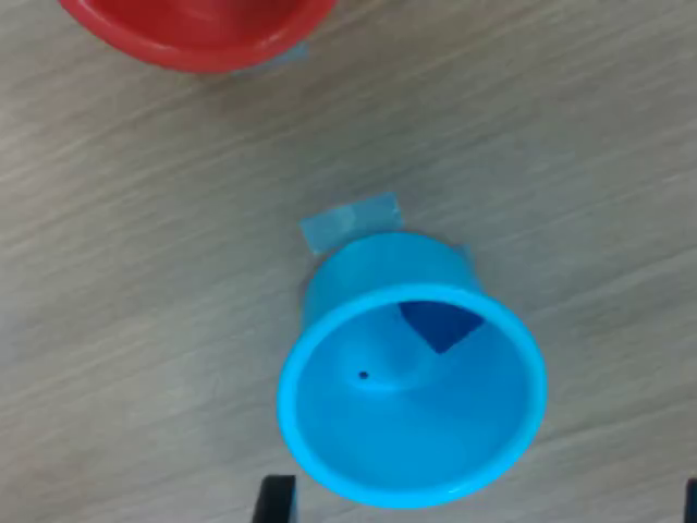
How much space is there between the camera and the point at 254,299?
1.010 ft

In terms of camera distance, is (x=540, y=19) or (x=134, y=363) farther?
(x=134, y=363)

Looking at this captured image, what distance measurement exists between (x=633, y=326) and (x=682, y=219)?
56mm

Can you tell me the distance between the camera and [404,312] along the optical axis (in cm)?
28.9

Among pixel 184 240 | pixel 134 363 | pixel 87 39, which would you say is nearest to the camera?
pixel 87 39

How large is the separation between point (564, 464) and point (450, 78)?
0.216 m

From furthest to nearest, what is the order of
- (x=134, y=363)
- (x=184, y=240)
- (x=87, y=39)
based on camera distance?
(x=134, y=363) → (x=184, y=240) → (x=87, y=39)

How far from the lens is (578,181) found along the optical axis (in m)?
0.292

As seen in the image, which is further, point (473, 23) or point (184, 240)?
point (184, 240)

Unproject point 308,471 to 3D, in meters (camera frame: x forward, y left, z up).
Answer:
(0.260, 0.015, -0.081)

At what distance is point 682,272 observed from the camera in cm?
31.4

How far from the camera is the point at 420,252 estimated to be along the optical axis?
10.69 inches

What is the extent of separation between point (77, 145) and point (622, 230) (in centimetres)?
23.8

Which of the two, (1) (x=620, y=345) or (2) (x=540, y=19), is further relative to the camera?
(1) (x=620, y=345)

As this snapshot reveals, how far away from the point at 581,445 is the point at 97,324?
252mm

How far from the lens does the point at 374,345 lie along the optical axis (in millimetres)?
316

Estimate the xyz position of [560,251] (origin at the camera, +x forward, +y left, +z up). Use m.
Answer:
(0.306, -0.097, 0.006)

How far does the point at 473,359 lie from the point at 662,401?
0.380ft

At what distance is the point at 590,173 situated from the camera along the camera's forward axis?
291 millimetres

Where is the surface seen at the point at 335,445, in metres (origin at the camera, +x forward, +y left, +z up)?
(0.278, 0.005, -0.076)

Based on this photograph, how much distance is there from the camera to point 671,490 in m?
0.370

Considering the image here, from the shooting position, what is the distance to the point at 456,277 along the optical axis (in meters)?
0.247

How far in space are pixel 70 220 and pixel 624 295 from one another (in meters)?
0.254
